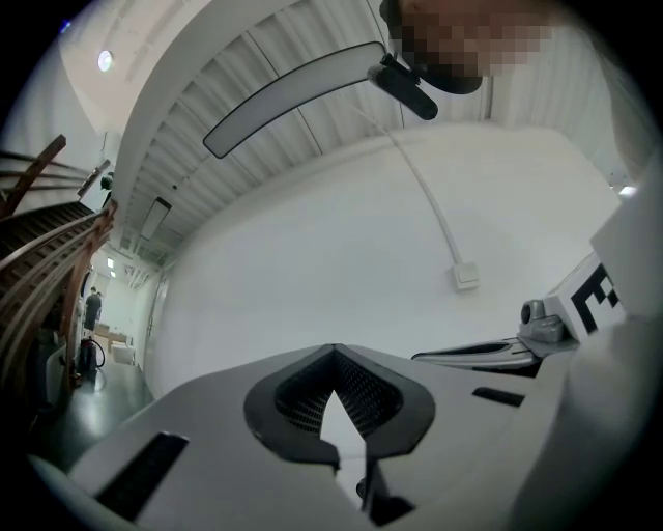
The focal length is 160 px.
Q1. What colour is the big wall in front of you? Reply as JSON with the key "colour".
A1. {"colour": "white"}

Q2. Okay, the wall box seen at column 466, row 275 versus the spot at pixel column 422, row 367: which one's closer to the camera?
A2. spot at pixel column 422, row 367

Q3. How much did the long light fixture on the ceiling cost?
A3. I can't tell its price.

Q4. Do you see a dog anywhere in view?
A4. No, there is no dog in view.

